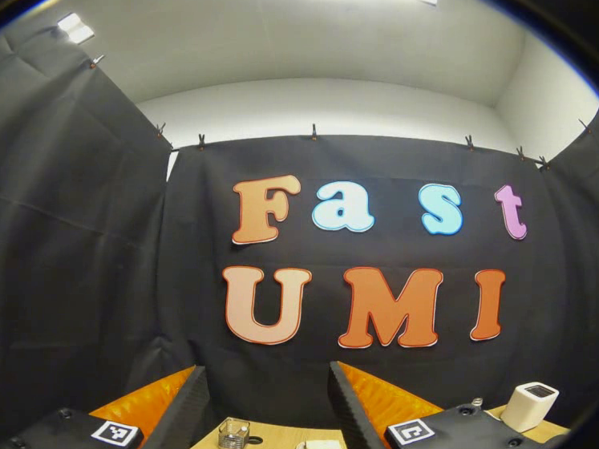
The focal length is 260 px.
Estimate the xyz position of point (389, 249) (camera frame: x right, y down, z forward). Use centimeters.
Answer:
(31.8, 9.3, 86.3)

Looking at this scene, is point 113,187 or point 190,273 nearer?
point 113,187

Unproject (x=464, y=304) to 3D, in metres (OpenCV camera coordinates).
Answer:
(0.607, 0.294, 0.742)

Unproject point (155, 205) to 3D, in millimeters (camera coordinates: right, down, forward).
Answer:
(-604, -106, 970)

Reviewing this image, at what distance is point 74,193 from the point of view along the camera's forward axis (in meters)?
0.515

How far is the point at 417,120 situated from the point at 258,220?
1.571 meters

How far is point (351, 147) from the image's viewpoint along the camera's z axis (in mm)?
1105

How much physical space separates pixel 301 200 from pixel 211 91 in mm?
1945

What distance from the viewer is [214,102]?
1997mm

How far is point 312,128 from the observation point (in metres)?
1.202

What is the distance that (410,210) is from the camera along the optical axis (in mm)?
920

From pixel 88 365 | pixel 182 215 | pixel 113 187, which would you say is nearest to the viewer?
pixel 88 365

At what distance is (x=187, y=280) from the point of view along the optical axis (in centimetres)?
92.7

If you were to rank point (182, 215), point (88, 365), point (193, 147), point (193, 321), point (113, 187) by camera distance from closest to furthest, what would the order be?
point (88, 365)
point (113, 187)
point (193, 321)
point (182, 215)
point (193, 147)

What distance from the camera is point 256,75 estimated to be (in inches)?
80.41

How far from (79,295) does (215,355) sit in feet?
1.797

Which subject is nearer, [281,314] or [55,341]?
[55,341]

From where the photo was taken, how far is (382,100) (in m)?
1.816

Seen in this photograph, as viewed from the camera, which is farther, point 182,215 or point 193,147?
point 193,147

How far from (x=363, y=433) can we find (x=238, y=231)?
3.157 feet

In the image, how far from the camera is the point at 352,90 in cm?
190.6

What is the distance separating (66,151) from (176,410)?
0.784 metres

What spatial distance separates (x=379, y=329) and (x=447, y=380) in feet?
1.230
